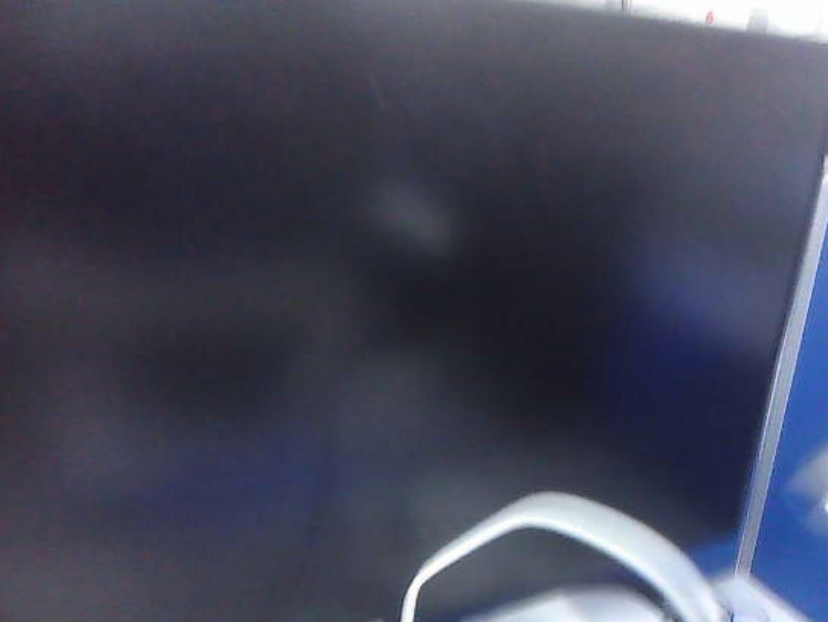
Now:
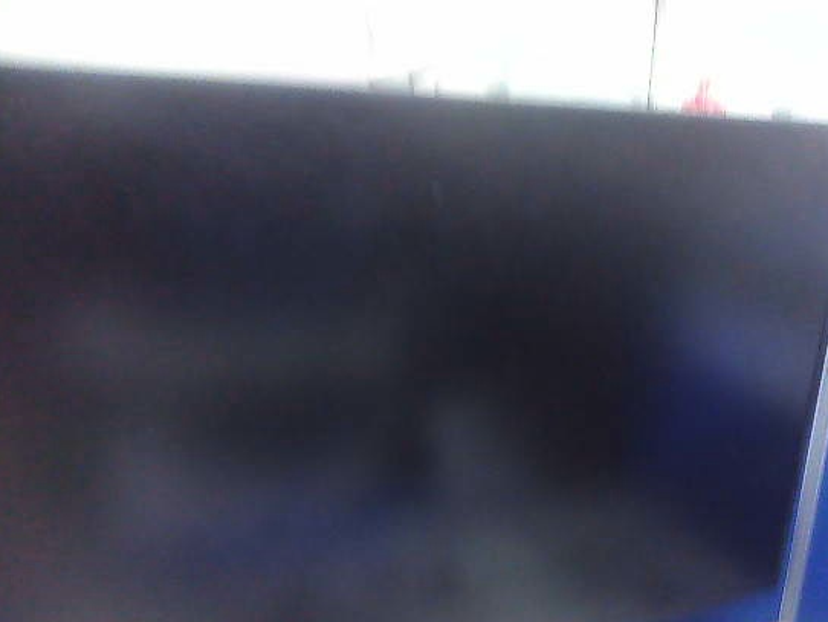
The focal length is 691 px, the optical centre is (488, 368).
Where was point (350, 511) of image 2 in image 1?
[288, 455]
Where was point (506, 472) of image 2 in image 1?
[459, 415]
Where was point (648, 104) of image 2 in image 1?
[622, 5]
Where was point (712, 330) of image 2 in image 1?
[680, 265]
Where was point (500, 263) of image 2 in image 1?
[452, 182]
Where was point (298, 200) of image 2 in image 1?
[216, 98]
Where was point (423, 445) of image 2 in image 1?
[369, 384]
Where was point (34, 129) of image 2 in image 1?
out of view
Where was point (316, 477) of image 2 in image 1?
[248, 418]
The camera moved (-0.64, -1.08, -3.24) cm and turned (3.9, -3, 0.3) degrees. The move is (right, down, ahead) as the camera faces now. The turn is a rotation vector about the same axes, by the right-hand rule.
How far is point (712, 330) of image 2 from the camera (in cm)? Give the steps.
Same point in image 1: (680, 265)
Lens distortion: small
Without the rotation = (680, 265) rotated by (-3.9, 3, -0.3) degrees = (717, 310)
Shift in y = 310 - 330 = -20 px
Pixels from centre = 310 - 368 = -58 px
Depth = (focal length × move down - pixels from centre × move ahead) / shift = (691 × (-1.08) - (-58) × (-3.24)) / (-20) = (-746.28 - 187.92) / (-20) = -934.2 / (-20) = 46.7 cm
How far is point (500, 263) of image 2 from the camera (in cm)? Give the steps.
Same point in image 1: (452, 182)
Lens distortion: small
Without the rotation = (452, 182) rotated by (-3.9, 3, -0.3) degrees = (488, 232)
Shift in y = 232 - 263 = -31 px
Pixels from centre = 232 - 368 = -136 px
Depth = (focal length × move down - pixels from centre × move ahead) / shift = (691 × (-1.08) - (-136) × (-3.24)) / (-31) = (-746.28 - 440.64) / (-31) = -1186.92 / (-31) = 38.3 cm
